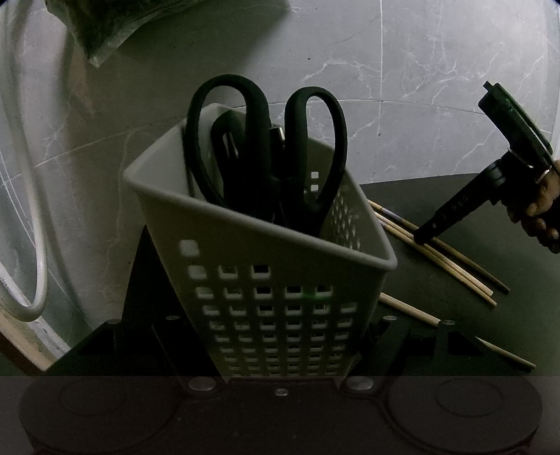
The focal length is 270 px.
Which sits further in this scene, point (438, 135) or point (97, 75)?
point (438, 135)

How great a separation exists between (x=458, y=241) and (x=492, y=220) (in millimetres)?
122

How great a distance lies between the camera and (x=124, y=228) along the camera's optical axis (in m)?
0.369

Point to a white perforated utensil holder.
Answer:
[263, 281]

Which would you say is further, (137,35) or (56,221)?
(56,221)

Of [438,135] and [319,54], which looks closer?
[319,54]

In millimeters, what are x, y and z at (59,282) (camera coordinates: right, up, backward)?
(-430, -100, -382)

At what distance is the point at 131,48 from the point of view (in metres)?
0.237

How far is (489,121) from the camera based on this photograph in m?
0.418

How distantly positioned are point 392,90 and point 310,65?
139 mm

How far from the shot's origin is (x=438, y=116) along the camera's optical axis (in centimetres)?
39.2

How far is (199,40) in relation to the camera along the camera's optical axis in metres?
0.258

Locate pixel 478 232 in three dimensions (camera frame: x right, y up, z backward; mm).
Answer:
(289, -4, -314)

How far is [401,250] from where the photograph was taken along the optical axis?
294mm

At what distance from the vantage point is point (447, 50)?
0.319m

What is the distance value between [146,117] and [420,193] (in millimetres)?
431

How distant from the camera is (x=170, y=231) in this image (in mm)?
71

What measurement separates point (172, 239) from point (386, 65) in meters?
0.402

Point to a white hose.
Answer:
(40, 248)

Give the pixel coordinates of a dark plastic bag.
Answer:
(110, 19)
